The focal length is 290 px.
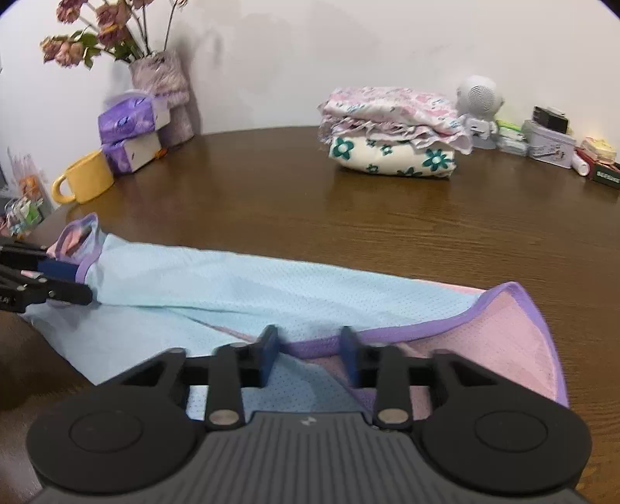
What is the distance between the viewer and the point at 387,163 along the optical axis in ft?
1.15

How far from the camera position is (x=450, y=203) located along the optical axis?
31.1 cm

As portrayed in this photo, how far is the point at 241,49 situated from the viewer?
48.0 cm

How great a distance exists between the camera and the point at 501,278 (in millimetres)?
205

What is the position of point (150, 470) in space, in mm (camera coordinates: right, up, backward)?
(-31, -39, -38)

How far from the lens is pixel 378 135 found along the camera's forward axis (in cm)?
33.6

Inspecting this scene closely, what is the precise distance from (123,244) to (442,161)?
1.300ft

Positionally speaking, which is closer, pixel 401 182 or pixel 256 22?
pixel 401 182

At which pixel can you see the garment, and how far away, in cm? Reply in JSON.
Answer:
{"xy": [271, 286], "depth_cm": 20.2}

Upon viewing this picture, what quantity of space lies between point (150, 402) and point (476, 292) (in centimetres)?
20.9

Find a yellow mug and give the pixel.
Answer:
(85, 182)

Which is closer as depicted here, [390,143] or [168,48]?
[390,143]

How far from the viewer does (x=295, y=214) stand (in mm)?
286

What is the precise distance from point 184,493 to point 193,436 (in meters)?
0.01

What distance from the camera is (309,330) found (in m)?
0.17

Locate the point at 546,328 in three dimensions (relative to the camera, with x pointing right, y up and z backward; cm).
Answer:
(16.4, -4.5, -15.0)

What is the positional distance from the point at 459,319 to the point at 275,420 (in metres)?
0.15

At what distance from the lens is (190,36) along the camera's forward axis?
1.522 ft

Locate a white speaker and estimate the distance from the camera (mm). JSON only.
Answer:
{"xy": [478, 97], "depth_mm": 452}

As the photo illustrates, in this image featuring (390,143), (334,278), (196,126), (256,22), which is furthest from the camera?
(196,126)
